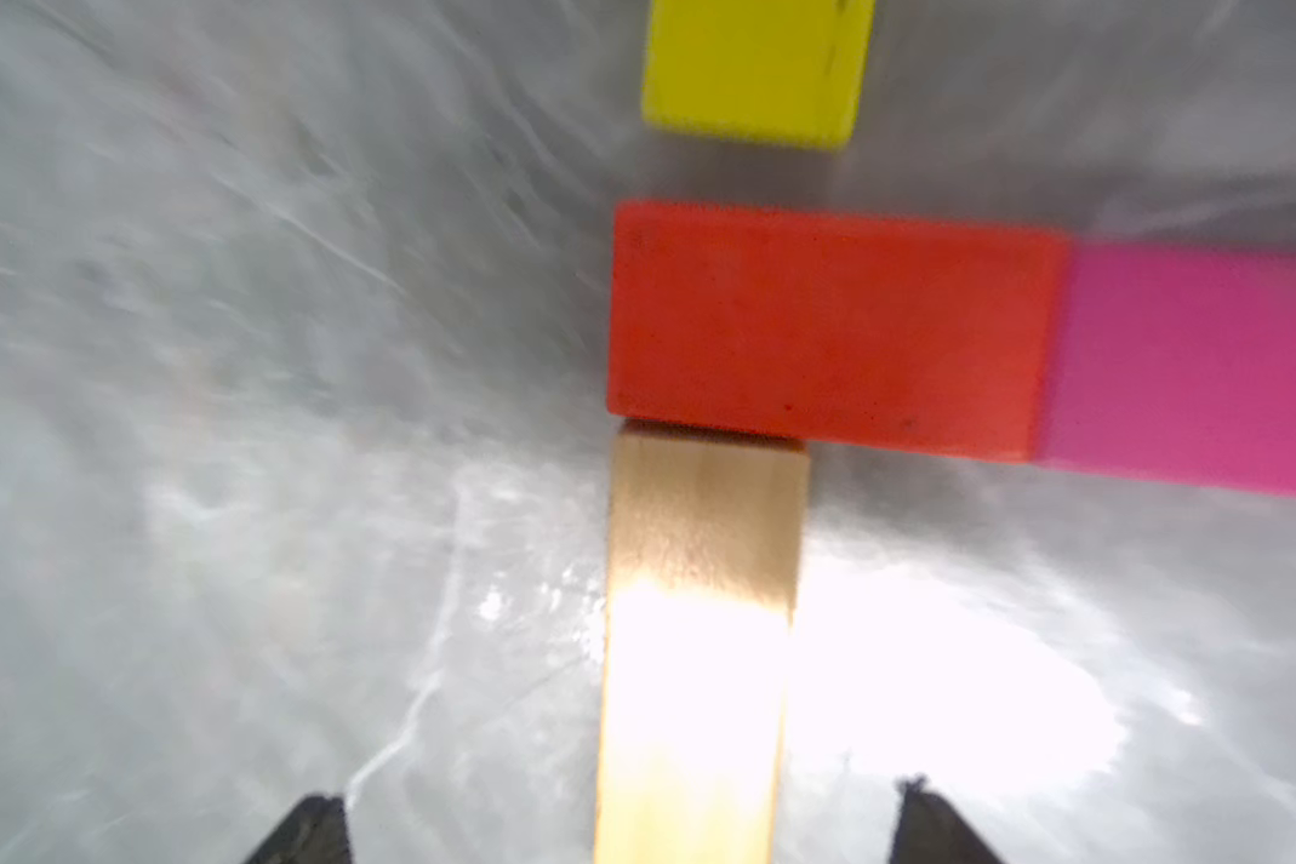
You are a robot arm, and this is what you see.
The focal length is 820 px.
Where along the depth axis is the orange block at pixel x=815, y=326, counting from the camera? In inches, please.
It's about 4.4 in away.
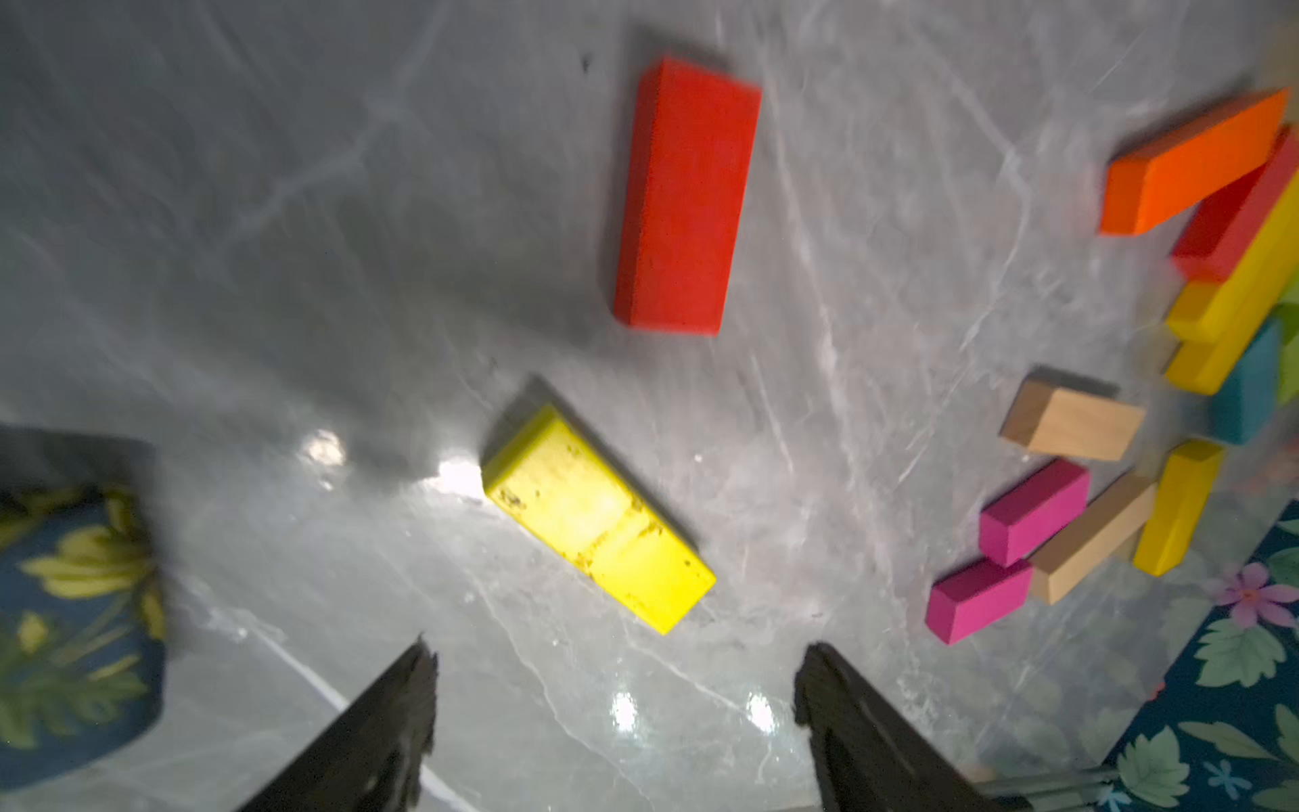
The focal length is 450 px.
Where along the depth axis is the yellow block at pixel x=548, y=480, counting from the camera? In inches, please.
It's about 5.1 in away.
